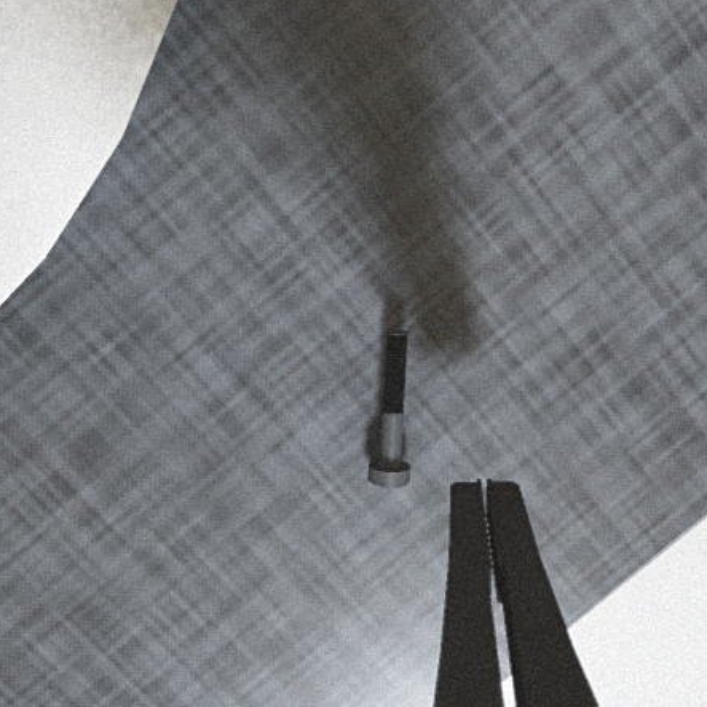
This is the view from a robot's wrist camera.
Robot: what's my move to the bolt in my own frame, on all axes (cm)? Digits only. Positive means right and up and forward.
(-1.5, 0.5, 1.5)
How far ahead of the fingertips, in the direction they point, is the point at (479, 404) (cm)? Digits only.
2.2
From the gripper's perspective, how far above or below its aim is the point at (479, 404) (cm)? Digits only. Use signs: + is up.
0.3
